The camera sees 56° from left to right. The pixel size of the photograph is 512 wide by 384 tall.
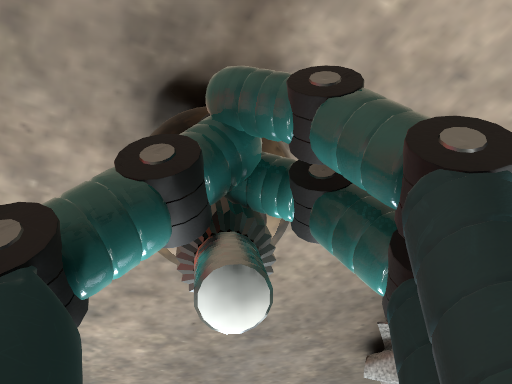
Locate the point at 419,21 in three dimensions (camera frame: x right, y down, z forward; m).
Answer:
(0.067, -0.070, 0.198)

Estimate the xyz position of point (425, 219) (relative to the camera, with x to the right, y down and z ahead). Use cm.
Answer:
(2.4, 0.4, 6.8)

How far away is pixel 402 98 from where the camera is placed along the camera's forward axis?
229 mm

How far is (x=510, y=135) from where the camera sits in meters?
0.077

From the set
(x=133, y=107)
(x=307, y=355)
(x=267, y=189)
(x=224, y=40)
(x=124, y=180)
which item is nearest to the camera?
(x=124, y=180)

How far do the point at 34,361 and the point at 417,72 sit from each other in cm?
20.0

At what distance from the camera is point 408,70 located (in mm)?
217

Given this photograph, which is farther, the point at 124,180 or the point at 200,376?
the point at 200,376

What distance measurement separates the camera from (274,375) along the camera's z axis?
1.647 feet

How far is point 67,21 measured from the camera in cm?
18.7

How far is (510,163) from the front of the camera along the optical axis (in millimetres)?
71

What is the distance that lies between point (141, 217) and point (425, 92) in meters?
0.176

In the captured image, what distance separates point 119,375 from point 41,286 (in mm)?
440

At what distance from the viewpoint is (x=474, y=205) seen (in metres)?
0.063

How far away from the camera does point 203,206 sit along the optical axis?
0.106 m

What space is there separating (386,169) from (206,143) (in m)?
0.042

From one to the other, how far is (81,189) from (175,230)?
21 mm

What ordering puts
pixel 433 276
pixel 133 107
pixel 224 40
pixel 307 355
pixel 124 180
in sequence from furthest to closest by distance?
pixel 307 355
pixel 133 107
pixel 224 40
pixel 124 180
pixel 433 276

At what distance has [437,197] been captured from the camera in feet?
0.224

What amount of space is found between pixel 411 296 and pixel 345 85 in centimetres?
4.3

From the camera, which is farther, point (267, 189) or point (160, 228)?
point (267, 189)

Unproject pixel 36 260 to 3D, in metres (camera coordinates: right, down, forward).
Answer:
(-0.035, 0.011, 0.078)

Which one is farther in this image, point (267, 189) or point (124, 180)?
point (267, 189)
